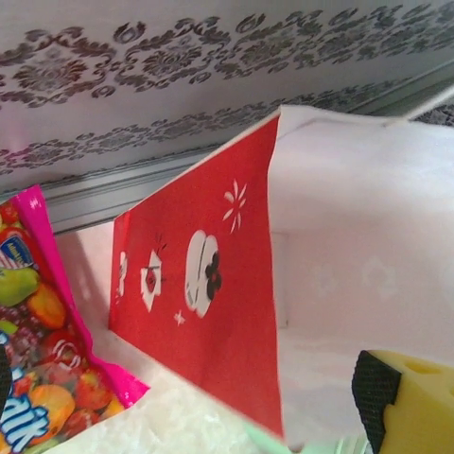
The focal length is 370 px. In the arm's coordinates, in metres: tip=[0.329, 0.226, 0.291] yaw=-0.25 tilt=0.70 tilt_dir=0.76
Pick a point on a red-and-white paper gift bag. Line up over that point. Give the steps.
Red-and-white paper gift bag: at (373, 227)
Where the gripper would land: (65, 301)
Offset right in the image: about 0.240 m
Offset up in the image: about 0.063 m
Image right, in the arm's axes = (cos(yaw), sin(yaw)) = (cos(-0.25), sin(-0.25)) = (0.969, -0.247)
Image up, in the arm's axes = (-sin(yaw), cos(yaw)) = (0.247, 0.969)
Move = offset right * image right + offset up * image up = 0.240 * (0.969, -0.247) + 0.063 * (0.247, 0.969) = (0.248, 0.002) m
New position = tip + move = (0.329, 0.226) + (0.248, 0.002) = (0.577, 0.228) m
Distance to move = sqrt(0.248^2 + 0.002^2) = 0.248 m
Lined up already (within 0.02 m)? 0.248 >= 0.02, so no
